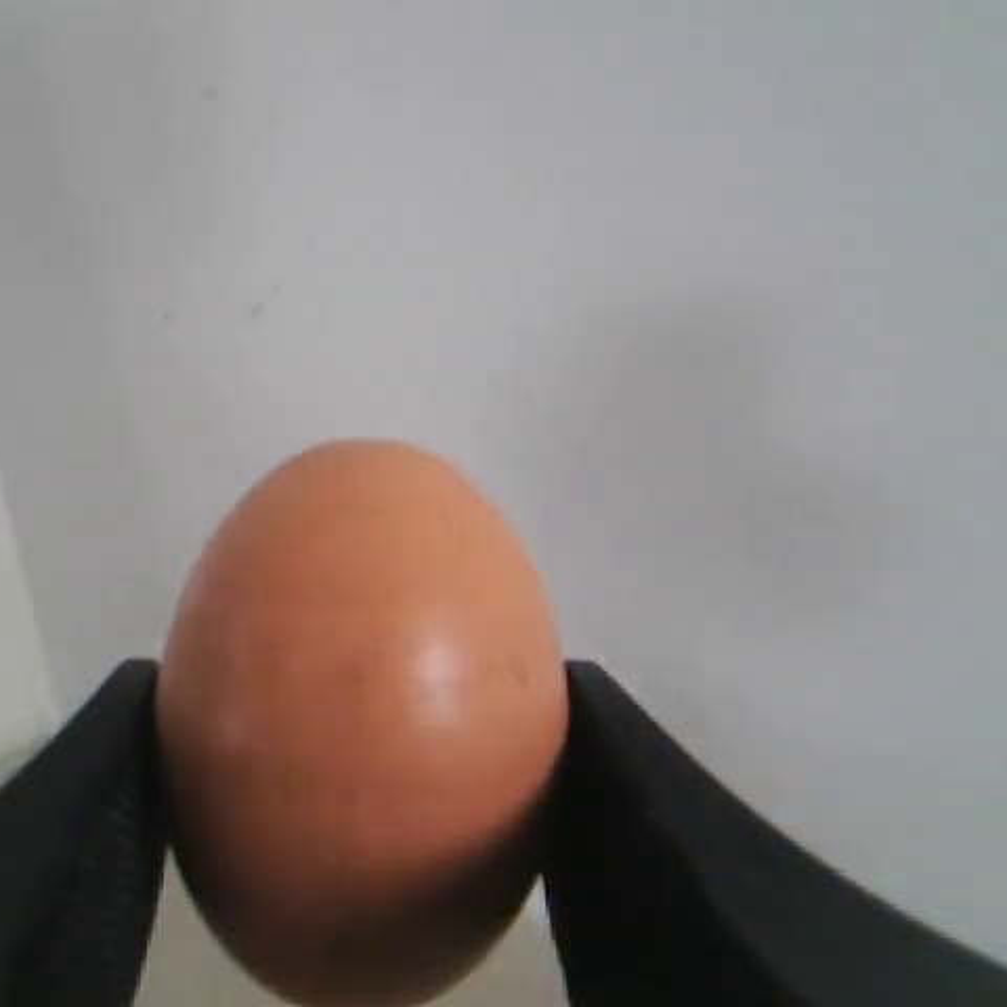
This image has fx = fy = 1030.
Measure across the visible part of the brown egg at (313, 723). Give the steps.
Physical span ≈ 4.0 cm
Endpoints: (158, 723), (565, 723)
Apparent span = 565 − 158 = 407 px
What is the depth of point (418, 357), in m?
0.581
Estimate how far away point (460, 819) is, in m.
0.091
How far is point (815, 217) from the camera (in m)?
0.421
